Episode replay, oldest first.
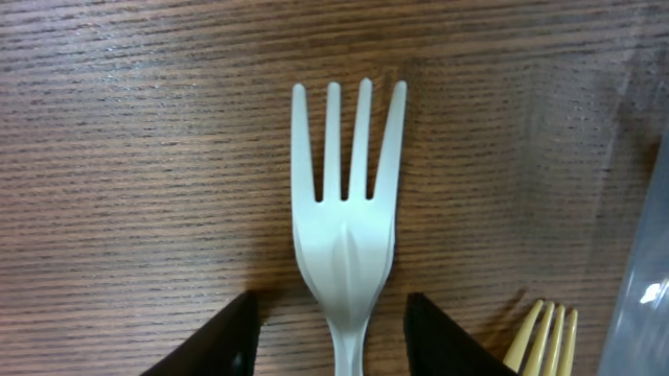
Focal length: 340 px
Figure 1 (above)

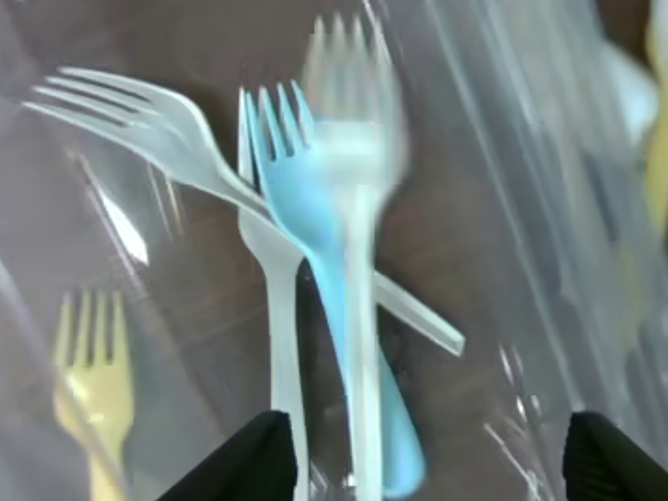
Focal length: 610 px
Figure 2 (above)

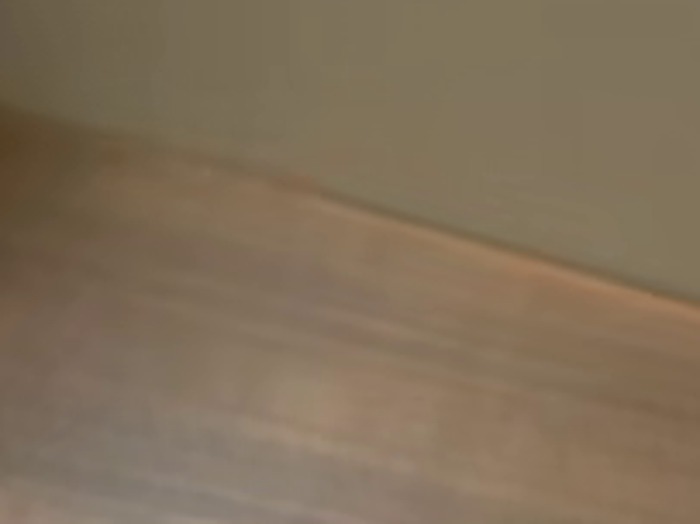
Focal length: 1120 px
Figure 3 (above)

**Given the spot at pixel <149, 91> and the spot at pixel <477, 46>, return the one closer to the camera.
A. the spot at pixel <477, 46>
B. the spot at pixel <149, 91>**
A

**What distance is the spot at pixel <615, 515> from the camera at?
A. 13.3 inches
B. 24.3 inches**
B

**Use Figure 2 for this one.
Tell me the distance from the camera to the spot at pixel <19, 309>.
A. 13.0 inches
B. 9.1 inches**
B

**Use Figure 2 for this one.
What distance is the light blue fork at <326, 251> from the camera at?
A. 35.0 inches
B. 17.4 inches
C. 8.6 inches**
C

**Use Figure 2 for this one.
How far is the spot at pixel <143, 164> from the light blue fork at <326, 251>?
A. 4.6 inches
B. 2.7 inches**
B

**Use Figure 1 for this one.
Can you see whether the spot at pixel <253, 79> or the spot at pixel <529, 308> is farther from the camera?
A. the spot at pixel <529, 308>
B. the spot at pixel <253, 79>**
A

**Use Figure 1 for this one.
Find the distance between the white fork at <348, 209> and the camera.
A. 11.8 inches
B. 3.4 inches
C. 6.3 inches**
B

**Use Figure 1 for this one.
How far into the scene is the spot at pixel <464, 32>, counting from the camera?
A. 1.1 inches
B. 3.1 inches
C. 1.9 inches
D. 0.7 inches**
B

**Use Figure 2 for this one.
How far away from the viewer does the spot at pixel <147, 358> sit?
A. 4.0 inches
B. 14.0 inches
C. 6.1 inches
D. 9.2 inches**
D

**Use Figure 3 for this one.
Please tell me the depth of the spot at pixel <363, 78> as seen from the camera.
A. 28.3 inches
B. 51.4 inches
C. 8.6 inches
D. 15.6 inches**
A

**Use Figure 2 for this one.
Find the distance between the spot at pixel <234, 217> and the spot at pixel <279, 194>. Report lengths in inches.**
0.7 inches

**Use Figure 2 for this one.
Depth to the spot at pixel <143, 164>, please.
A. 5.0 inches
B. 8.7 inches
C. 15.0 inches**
B

